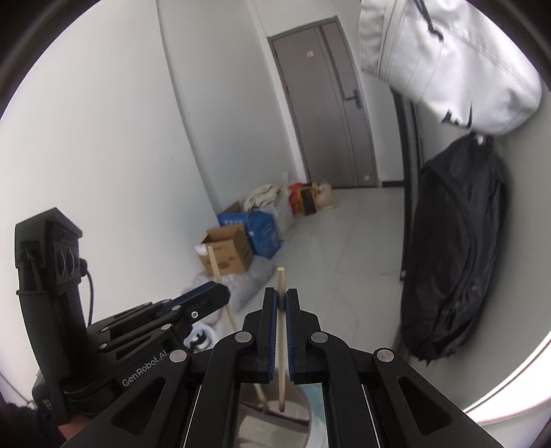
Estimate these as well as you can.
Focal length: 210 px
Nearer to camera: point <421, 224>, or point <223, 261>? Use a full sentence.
Of point <421, 224> and point <223, 261>, the camera is closer to point <421, 224>.
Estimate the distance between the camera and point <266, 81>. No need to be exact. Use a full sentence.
Judging by eye, point <266, 81> is 70 inches from the camera.
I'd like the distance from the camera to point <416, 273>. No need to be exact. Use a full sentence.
The estimated depth of point <416, 273> from the camera is 13 inches.
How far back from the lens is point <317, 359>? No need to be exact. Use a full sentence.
Point <317, 359> is at a depth of 3 inches.
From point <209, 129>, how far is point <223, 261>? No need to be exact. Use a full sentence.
distance from point <209, 129> to point <223, 261> is roughly 35 inches
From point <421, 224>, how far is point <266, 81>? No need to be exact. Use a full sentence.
Point <421, 224> and point <266, 81> are 87 inches apart.
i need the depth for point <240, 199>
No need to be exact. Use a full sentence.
Along the camera's viewing axis, point <240, 199> is 63 inches out.
